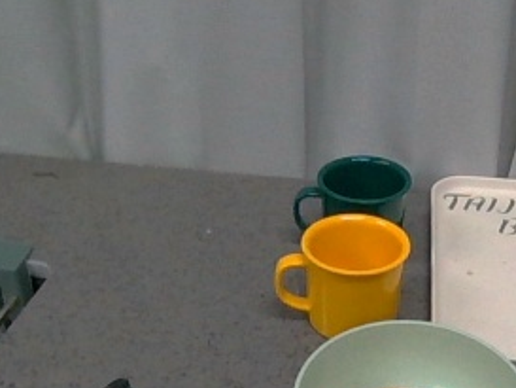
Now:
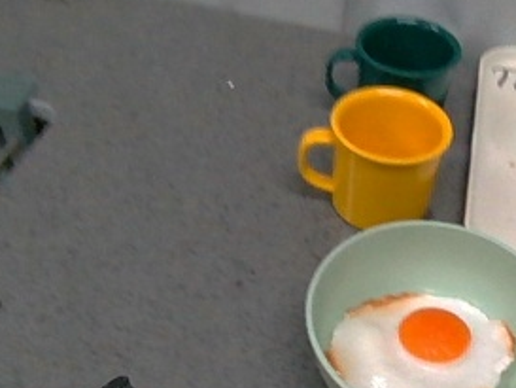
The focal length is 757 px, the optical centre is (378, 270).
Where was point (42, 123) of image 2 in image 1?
[38, 280]
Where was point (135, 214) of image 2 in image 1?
[129, 349]
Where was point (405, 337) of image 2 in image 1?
out of view
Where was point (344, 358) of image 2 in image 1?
out of view
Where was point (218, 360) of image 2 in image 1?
out of view
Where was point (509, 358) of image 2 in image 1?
out of view
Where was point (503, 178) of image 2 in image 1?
[463, 286]
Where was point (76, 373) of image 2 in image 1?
out of view
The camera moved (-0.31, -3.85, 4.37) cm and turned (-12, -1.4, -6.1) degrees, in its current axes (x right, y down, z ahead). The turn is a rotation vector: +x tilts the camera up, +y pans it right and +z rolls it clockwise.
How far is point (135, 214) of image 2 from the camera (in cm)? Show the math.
Same point in image 1: (129, 349)
Lens distortion: small
Corrected for the turn = (129, 349) rotated by (12, 1.4, 6.1) degrees = (150, 164)
Shift in y = 164 − 214 = -50 px
Pixels from centre = 164 − 270 = -106 px
Depth = (focal length × move down − pixels from centre × move ahead) / shift = (757 × (-3.85) − (-106) × 4.37) / (-50) = (-2914.45 − (-463.22)) / (-50) = -2451.23 / (-50) = 49.0 cm
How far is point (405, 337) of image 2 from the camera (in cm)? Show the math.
Same point in image 1: out of view, so can't triangulate
Depth by eye ≈ 40.8 cm
